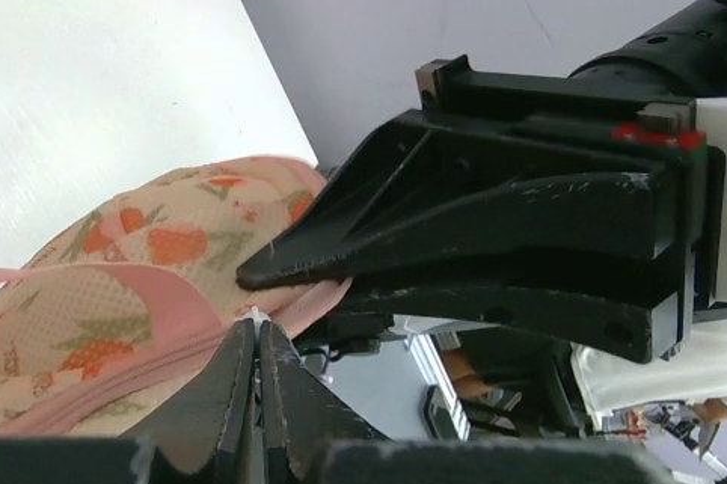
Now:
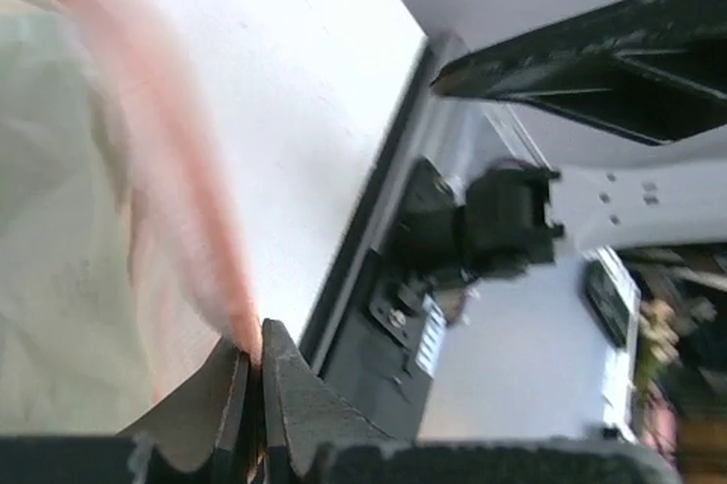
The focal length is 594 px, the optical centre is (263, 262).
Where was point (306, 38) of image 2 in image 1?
[223, 130]
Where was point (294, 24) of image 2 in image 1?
[215, 117]
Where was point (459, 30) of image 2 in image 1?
hidden
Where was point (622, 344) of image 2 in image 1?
hidden
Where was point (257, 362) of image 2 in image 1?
on the gripper
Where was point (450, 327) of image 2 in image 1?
hidden
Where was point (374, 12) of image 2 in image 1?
[280, 131]
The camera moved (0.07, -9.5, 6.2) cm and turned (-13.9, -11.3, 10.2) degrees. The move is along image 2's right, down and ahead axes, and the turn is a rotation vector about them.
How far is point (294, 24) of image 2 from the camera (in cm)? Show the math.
Same point in image 1: (215, 117)
Lens distortion: small
Corrected for the turn = (215, 117) rotated by (13.9, 11.3, -10.2) degrees = (292, -47)
Parallax in y = -47 - 24 = -71 px
Pixels from centre = -47 - 262 = -309 px
Depth = (focal length · move down - pixels from centre · move ahead) / parallax = (594 · (-9.5) - (-309) · 6.2) / (-71) = (-5643 - (-1915.8)) / (-71) = -3727.2 / (-71) = 52.5 cm
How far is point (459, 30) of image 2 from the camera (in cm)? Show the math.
Same point in image 1: hidden, so can't triangulate
Depth ≈ 72.7 cm
